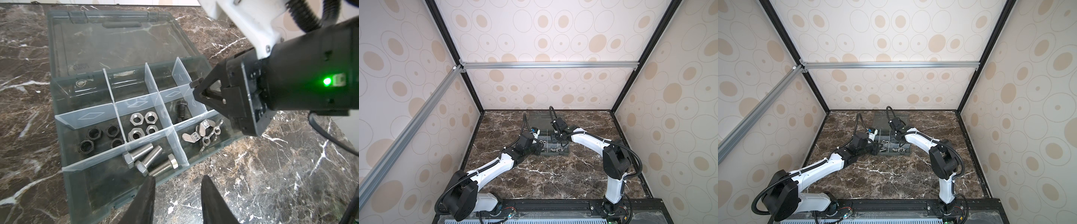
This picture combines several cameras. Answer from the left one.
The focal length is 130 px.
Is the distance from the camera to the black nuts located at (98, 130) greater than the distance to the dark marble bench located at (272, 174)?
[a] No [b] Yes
a

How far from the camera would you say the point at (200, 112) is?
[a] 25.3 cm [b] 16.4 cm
a

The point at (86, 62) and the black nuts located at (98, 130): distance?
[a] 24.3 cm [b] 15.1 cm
b

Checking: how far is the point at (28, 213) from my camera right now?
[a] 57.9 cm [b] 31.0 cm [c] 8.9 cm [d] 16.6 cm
d

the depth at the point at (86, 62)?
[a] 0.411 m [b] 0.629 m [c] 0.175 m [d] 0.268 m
d

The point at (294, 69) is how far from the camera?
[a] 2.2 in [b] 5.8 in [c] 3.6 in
c

